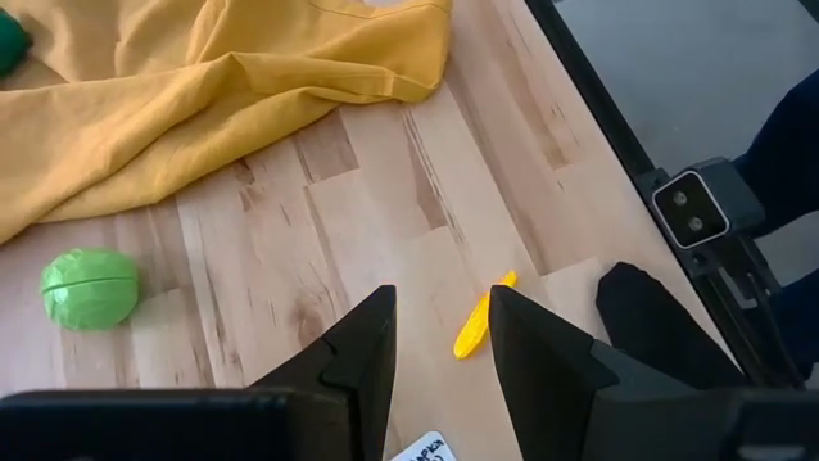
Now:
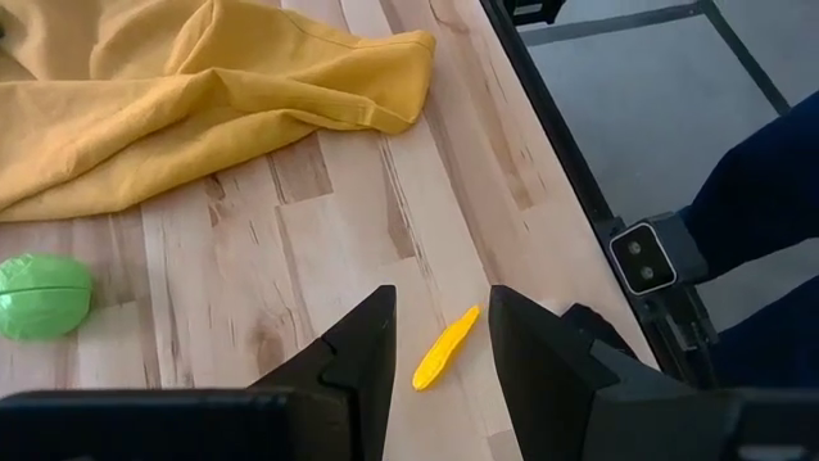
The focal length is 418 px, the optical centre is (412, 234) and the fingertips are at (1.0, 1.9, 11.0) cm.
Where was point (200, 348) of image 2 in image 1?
[244, 330]
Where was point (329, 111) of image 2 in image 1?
[348, 85]
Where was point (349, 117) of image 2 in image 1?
[369, 89]
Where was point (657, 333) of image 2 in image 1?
[710, 287]
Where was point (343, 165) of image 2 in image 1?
[367, 138]
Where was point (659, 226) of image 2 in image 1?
[707, 173]
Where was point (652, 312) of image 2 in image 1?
[703, 266]
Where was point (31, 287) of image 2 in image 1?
[83, 279]
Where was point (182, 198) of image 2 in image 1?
[214, 185]
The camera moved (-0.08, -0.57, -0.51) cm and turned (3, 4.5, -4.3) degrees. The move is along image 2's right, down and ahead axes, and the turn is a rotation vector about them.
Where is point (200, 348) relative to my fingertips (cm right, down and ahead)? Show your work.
Match in image 1: (244, 330)
Lens distortion: small
Corrected for the turn = (244, 330) rotated by (-3, -4.5, 4.3) degrees = (194, 342)
Disparity in x = 194 − 200 = -6 px, too small to triangulate
Depth by eye ≈ 26.2 cm
Right of the camera = (x − centre x) × depth ÷ focal length = (200 − 412) × 26.2 ÷ 418 = -13.3 cm
Down from the camera = (y − centre y) × depth ÷ focal length = (348 − 234) × 26.2 ÷ 418 = 7.1 cm
From the fingertips = (right, down, depth) − fingertips = (-13.3, 7.1, 26.2) − (1.0, 1.9, 11.0) = (-14.3, 5.2, 15.2) cm
Would the fingertips close on that exact spot? no
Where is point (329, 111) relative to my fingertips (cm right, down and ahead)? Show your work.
Match in image 1: (348, 85)
Lens distortion: small
Corrected for the turn = (348, 85) rotated by (-3, -4.5, 4.3) degrees = (326, 102)
Disparity in y = 102 − 111 = -9 px, too small to triangulate
Depth by eye ≈ 31.4 cm
Right of the camera ≈ -6.3 cm
Down from the camera ≈ -9.4 cm
From the fingertips = (right, down, depth) − fingertips = (-6.3, -9.4, 31.4) − (1.0, 1.9, 11.0) = (-7.3, -11.3, 20.4) cm
Would the fingertips close on that exact spot? no
